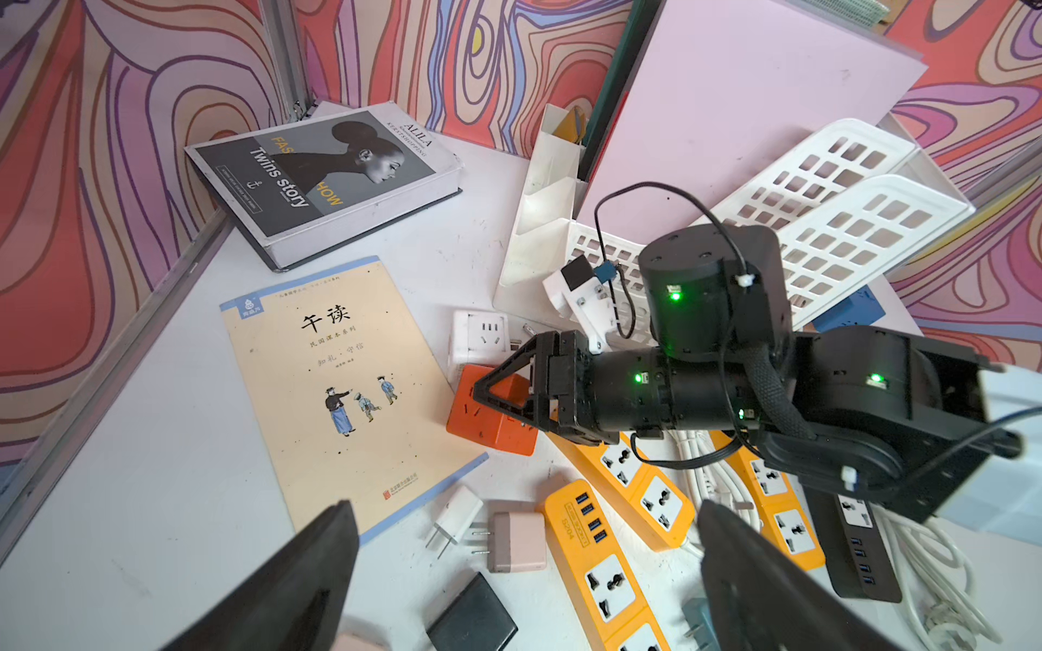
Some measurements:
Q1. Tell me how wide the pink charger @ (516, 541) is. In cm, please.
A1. Roughly 4.8 cm.

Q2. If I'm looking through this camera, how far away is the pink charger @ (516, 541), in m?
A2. 0.302 m from the camera.

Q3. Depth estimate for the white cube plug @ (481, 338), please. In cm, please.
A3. Around 35.7 cm.

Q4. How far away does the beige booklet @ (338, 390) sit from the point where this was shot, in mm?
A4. Its depth is about 350 mm.

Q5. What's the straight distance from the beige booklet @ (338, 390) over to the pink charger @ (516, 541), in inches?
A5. My estimate is 8.2 in.

